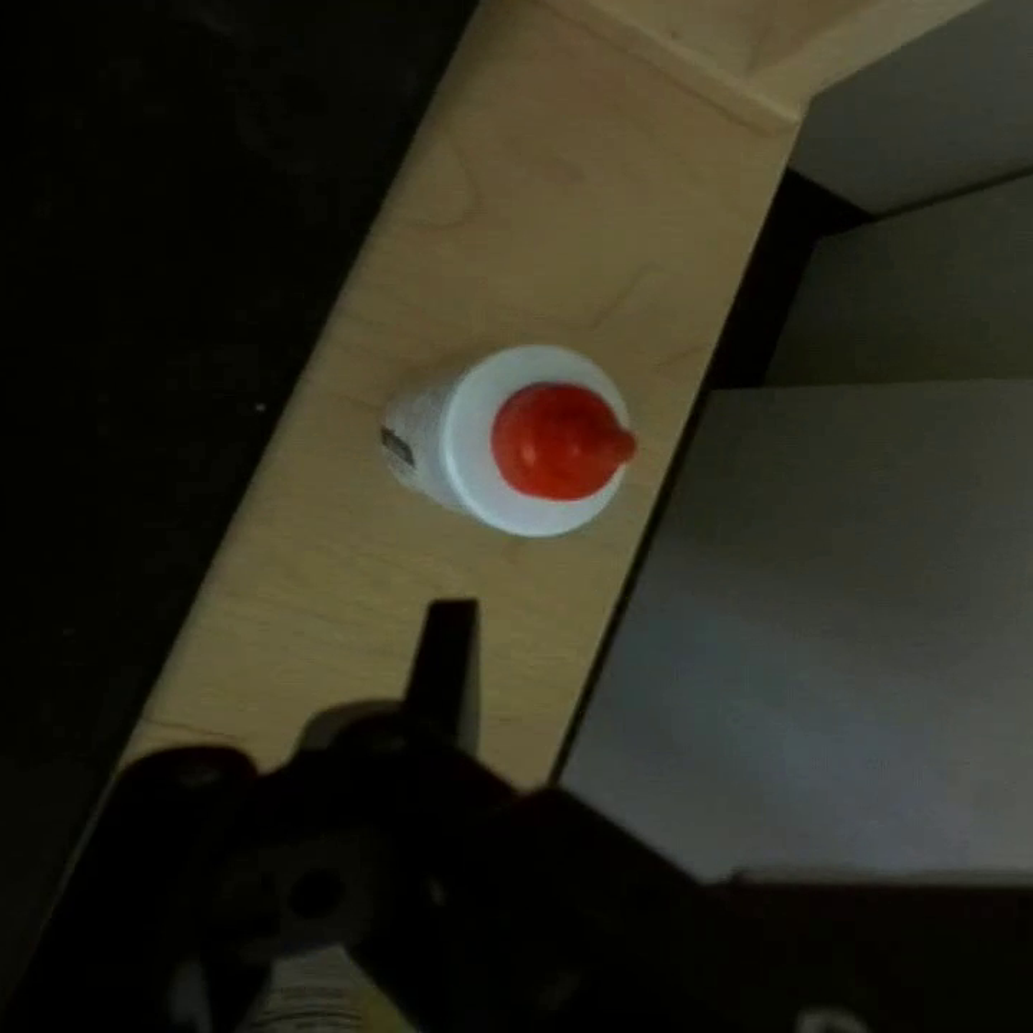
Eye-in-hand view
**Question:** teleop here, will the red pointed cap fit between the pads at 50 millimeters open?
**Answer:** yes

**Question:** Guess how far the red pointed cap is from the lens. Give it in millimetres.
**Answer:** 193

